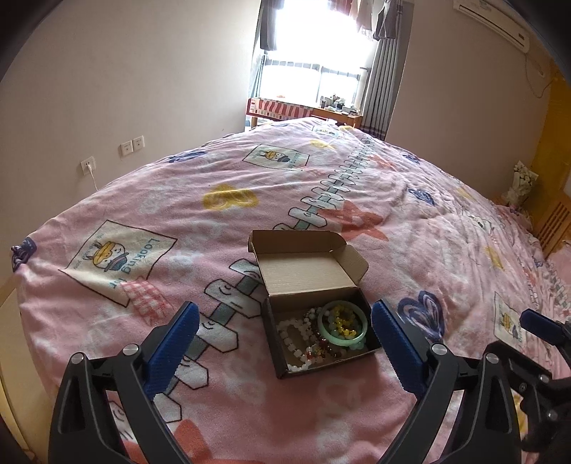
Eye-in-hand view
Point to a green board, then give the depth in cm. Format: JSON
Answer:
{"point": null, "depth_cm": null}
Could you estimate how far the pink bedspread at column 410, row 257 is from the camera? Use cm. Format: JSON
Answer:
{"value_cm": 42.5}
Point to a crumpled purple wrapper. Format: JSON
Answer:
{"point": null}
